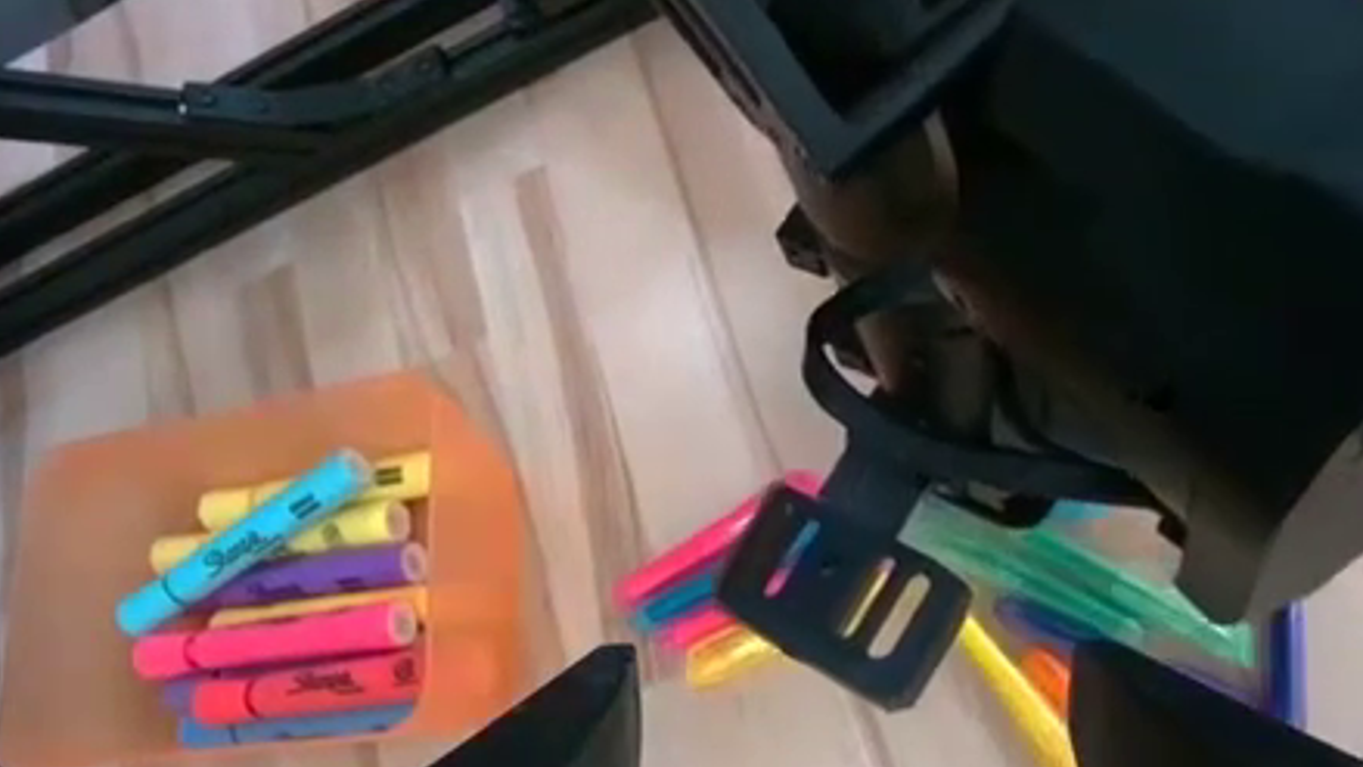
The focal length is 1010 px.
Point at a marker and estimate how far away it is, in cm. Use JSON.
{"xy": [321, 495], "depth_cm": 38.6}
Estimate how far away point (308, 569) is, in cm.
39.7
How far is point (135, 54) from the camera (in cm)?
54.1
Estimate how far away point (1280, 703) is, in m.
0.304
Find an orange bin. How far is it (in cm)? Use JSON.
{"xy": [113, 489], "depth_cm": 41.5}
